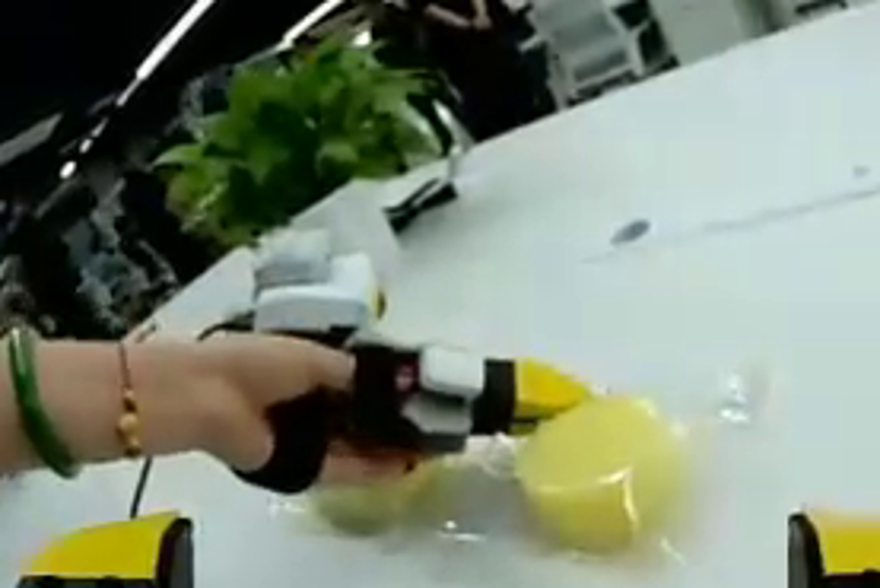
Question: If the arm's fingers were set just wide enough for the rounded yellow silicone block at (605, 465), would they be too wide for the potted plant at (309, 122)?
Answer: no

Question: If the arm is centered on the rounded yellow silicone block at (605, 465) and needs to be centered on the potted plant at (309, 122), does it move right or left in the camera view?
Answer: left

Question: Would a sleeve tailored to the potted plant at (309, 122) be too loose on the rounded yellow silicone block at (605, 465)?
Answer: yes

Question: Would a robot be mistaken if it reported that the potted plant at (309, 122) appears left of the rounded yellow silicone block at (605, 465) in the camera image?
Answer: no

Question: If a level laser beam moves upward across the image from its bottom, which of the potted plant at (309, 122) or the rounded yellow silicone block at (605, 465) does it cross first?
Answer: the rounded yellow silicone block

